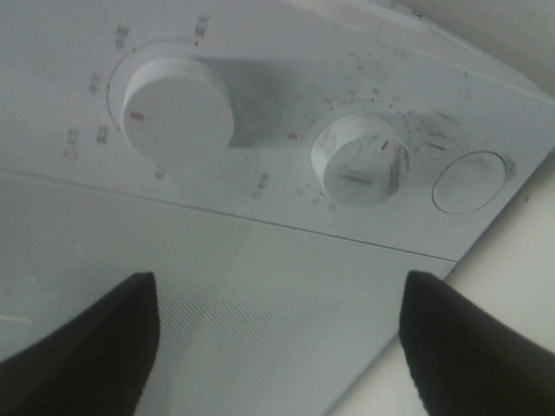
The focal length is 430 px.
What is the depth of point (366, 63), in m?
0.161
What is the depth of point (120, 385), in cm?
9.6
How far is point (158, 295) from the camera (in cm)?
21.9
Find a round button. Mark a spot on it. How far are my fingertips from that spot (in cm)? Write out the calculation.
Where the fingertips would meet: at (277, 303), depth ≈ 12.0 cm
Round button: at (178, 121), depth ≈ 14.4 cm
Forward = object depth - fingertip depth = 14.4 - 12.0 = 2.4 cm
Right of the fingertips ≈ -3.3 cm
Down from the fingertips ≈ -5.4 cm
Total distance = sqrt(forward^2 + right^2 + down^2) = sqrt(2.4^2 + (-3.3)^2 + (-5.4)^2) = 6.8 cm
